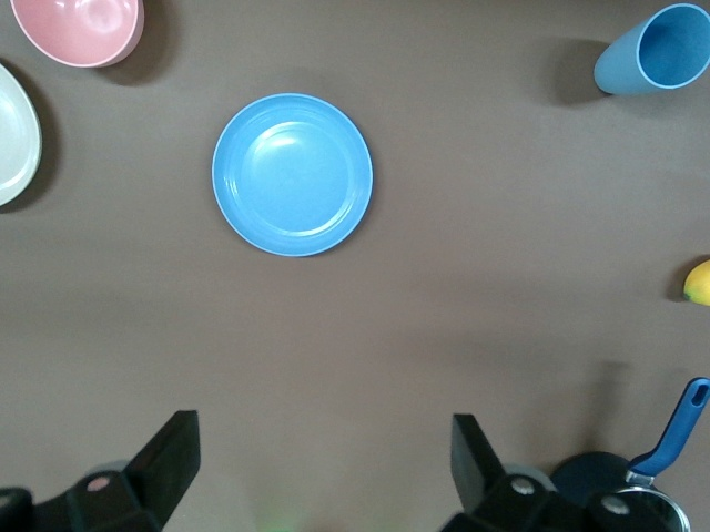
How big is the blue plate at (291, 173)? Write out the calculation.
Real size ≈ 20.1 cm
Edge pixels: (292, 93), (292, 256)
Size in pixels = 256 − 93 = 163 px
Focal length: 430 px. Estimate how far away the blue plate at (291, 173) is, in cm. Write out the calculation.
Distance from the camera = focal length × real size ÷ size in pixels = 430 × 20.1 ÷ 163 = 53.0 cm
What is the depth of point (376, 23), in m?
0.517
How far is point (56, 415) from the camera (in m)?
0.630
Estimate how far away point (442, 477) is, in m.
0.653
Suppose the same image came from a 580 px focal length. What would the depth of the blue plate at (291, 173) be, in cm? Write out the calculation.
Distance from the camera = focal length × real size ÷ size in pixels = 580 × 20.1 ÷ 163 = 71.5 cm
